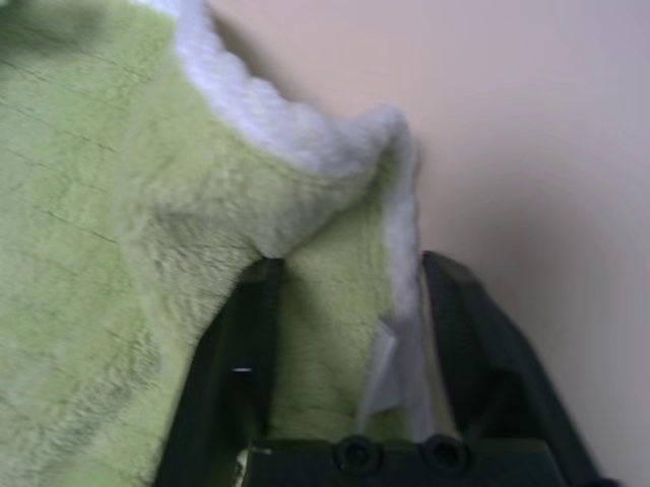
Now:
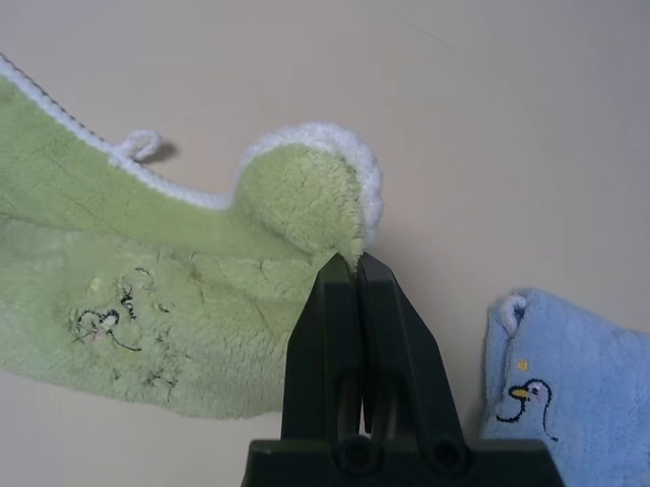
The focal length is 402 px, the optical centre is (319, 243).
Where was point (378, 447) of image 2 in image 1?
on the gripper
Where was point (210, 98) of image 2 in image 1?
out of view
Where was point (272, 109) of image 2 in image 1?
out of view
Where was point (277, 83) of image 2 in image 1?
out of view
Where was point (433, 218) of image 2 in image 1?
out of view
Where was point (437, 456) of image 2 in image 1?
on the gripper
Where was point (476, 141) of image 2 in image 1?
out of view
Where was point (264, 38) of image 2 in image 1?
out of view
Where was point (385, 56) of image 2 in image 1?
out of view
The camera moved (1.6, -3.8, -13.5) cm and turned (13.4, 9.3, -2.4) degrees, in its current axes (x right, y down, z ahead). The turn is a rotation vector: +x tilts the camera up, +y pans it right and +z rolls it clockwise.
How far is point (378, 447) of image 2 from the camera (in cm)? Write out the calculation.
Match in image 1: it moves with the camera, so can't triangulate
Depth by eye ~ 6.3 cm
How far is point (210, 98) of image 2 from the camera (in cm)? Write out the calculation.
Match in image 1: out of view, so can't triangulate
Depth by eye ~ 30.2 cm
